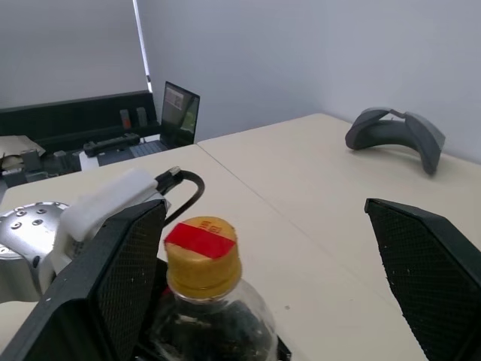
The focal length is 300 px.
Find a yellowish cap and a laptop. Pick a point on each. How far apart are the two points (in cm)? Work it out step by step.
Yellowish cap: at (201, 244), depth ≈ 11.4 cm
Laptop: at (181, 101), depth ≈ 88.0 cm
Gap across the image ≈ 28.9 cm
Depth gap = 88.0 - 11.4 = 76.6 cm
Total distance = √(gap across the image² + depth gap²) = √(28.9² + 76.6²) = 81.9 cm
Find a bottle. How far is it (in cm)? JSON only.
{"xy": [213, 317], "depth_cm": 12.0}
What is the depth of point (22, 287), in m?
0.183
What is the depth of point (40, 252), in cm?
17.7
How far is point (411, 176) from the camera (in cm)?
50.9
